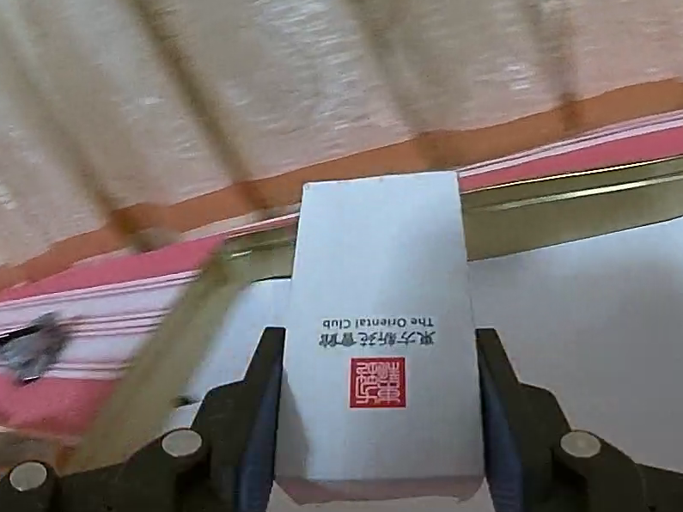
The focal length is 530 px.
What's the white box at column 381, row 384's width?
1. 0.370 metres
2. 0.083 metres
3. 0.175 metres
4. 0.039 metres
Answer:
4
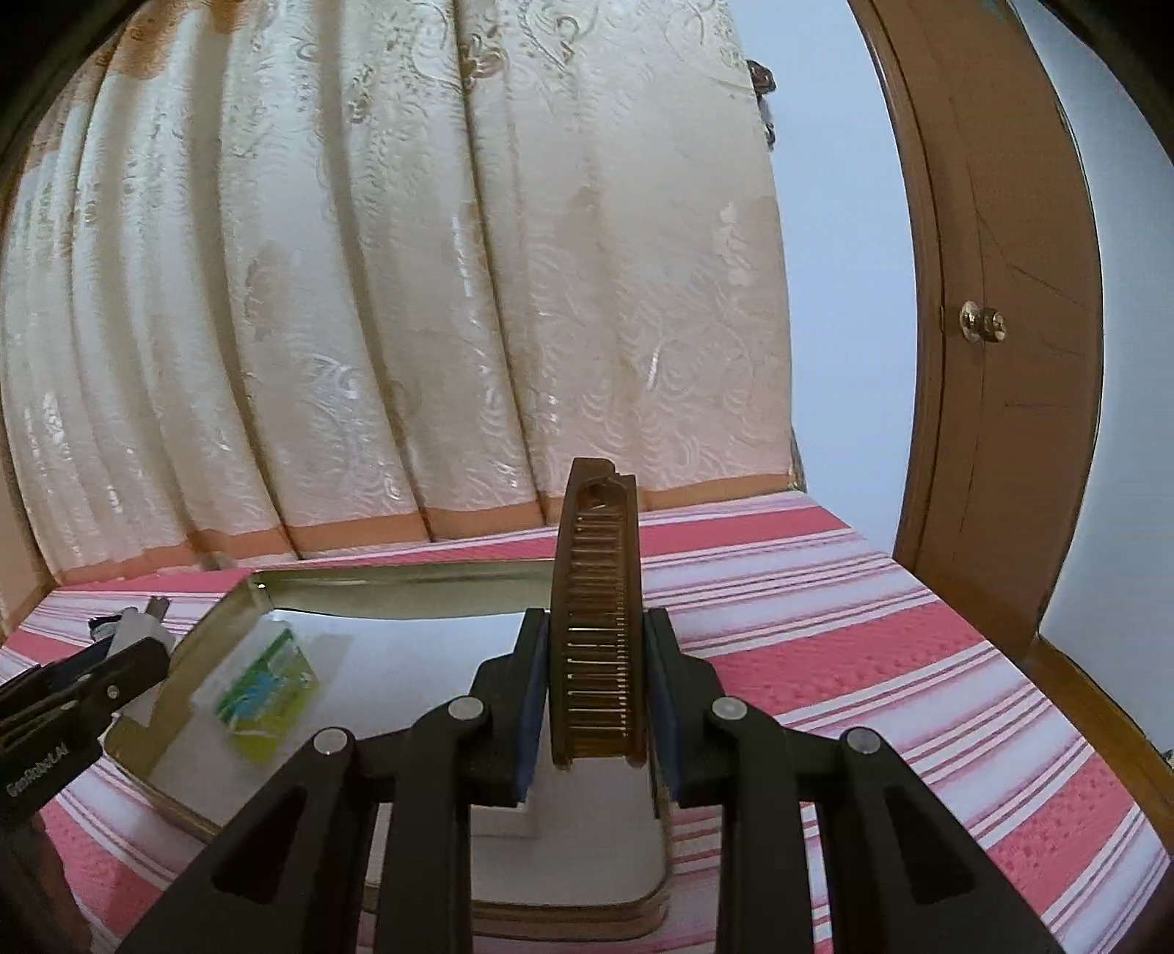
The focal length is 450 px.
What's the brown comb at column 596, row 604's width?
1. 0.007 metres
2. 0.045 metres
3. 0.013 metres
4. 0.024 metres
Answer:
4
